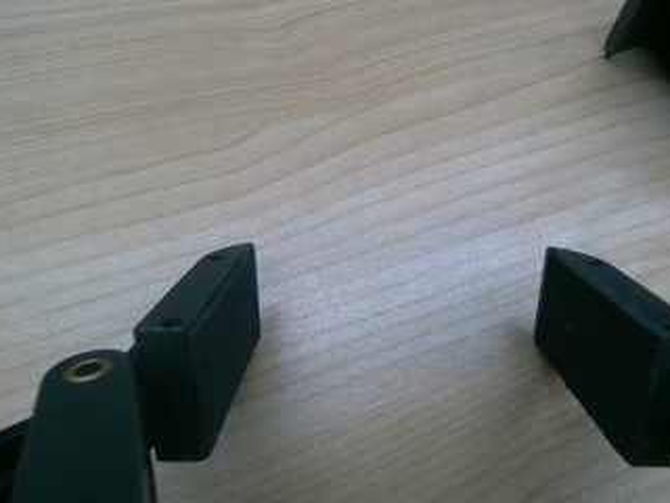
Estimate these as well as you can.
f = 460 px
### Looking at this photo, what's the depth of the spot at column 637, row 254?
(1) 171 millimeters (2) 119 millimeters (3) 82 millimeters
2

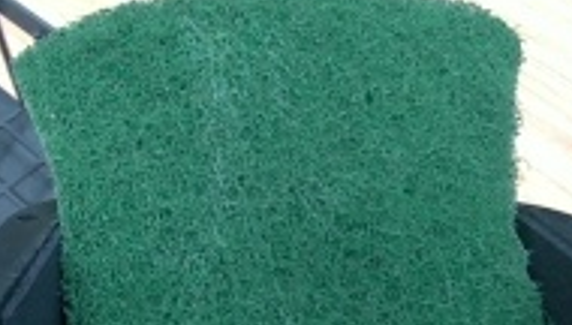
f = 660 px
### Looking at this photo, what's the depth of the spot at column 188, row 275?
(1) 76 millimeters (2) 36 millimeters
1

